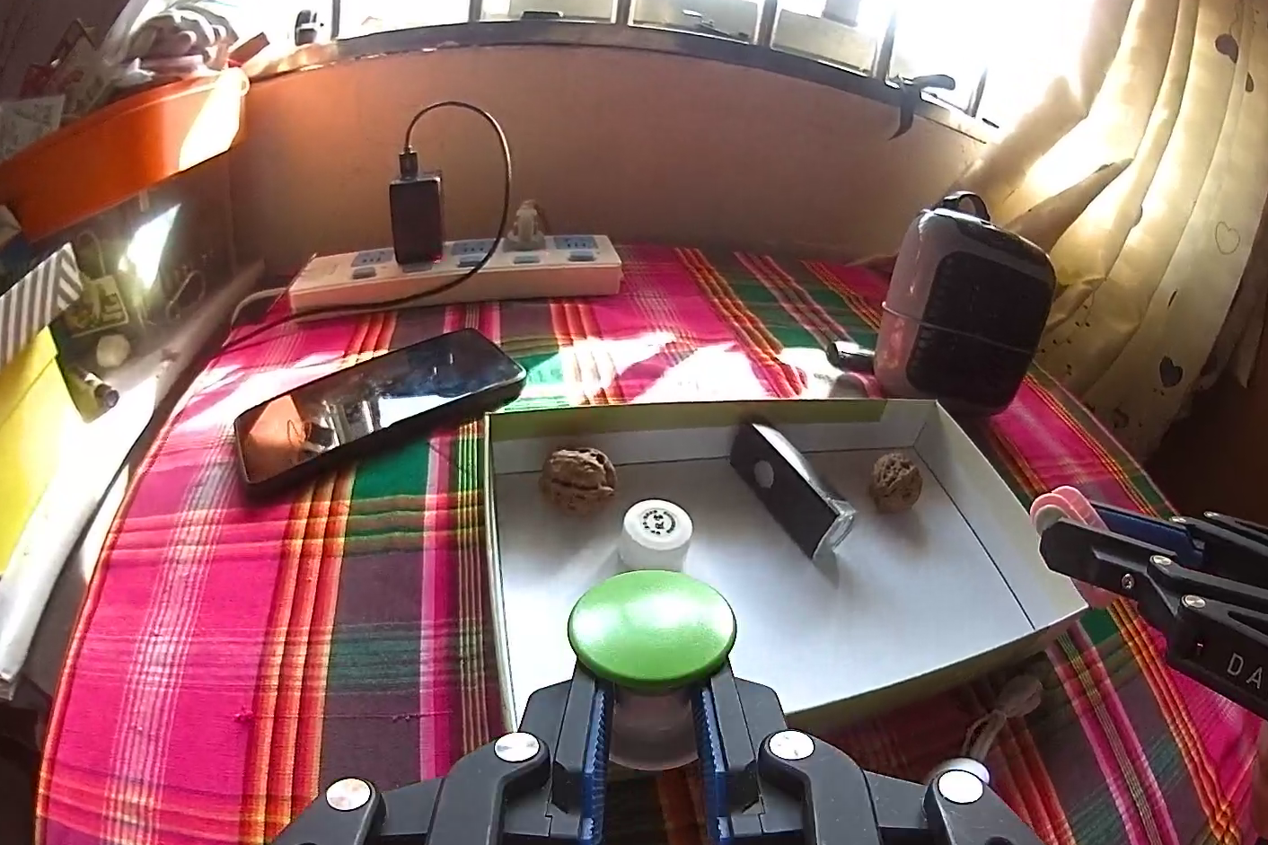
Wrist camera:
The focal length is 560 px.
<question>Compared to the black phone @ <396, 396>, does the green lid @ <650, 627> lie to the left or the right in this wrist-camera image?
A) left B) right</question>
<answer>B)</answer>
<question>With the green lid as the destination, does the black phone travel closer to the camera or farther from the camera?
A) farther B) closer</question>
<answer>B)</answer>
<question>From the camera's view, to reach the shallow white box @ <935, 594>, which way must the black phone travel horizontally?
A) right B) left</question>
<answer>A)</answer>
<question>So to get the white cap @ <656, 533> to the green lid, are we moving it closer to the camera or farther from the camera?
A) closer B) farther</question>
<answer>A)</answer>
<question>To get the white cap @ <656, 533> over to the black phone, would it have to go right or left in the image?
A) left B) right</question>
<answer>A)</answer>
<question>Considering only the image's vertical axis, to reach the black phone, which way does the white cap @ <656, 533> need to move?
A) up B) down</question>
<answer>A)</answer>
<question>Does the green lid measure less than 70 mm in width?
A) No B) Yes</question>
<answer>B)</answer>
